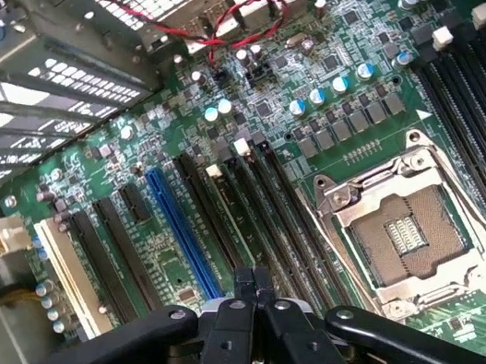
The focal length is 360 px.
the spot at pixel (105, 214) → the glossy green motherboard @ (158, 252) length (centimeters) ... 4
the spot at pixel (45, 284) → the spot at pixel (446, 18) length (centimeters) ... 29
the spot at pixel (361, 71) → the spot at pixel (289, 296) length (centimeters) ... 13
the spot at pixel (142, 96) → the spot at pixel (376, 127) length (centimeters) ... 14
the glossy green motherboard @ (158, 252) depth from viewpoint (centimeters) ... 23
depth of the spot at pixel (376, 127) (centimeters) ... 21
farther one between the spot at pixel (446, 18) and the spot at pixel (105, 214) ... spot at pixel (105, 214)
